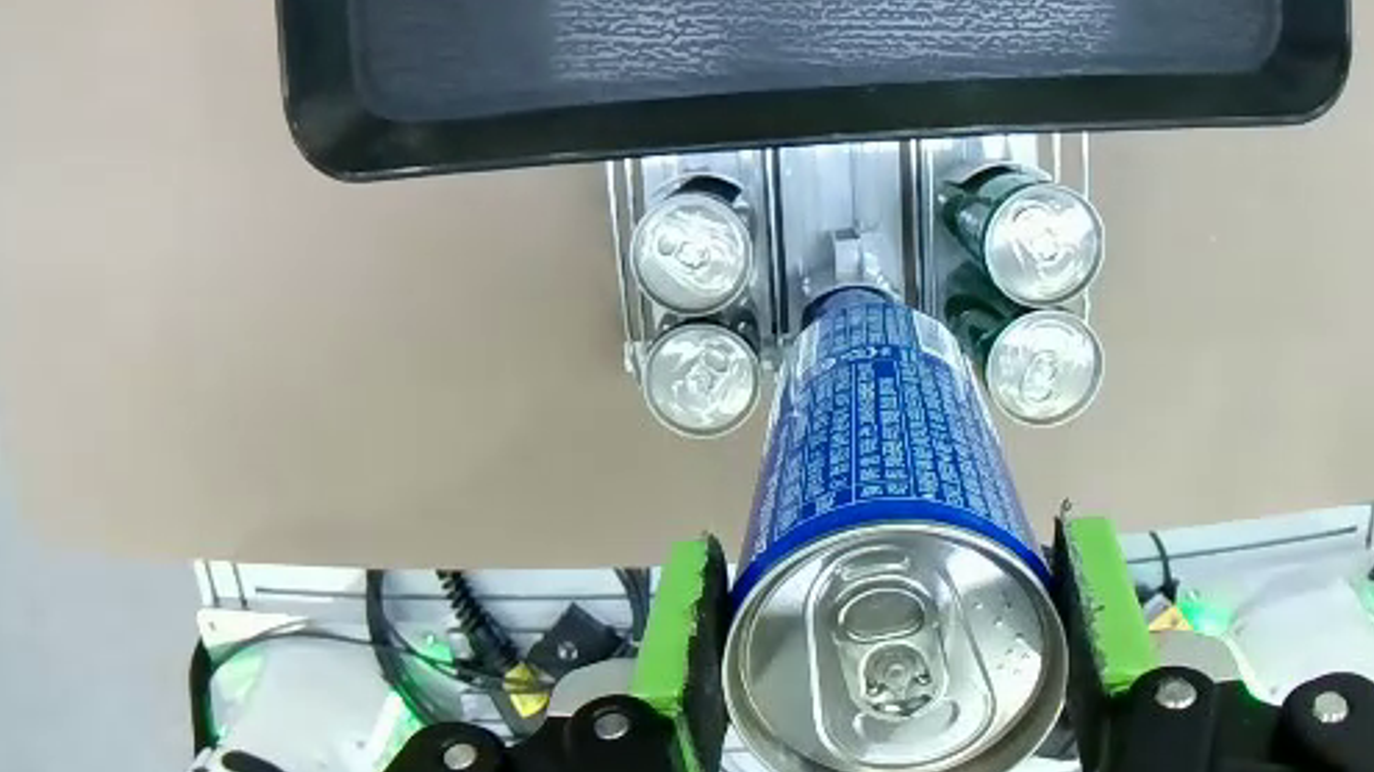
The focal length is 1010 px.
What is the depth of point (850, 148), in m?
0.532
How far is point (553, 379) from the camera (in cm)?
55.9
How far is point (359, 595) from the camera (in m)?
0.733
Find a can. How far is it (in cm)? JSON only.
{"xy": [1022, 226], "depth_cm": 40.5}
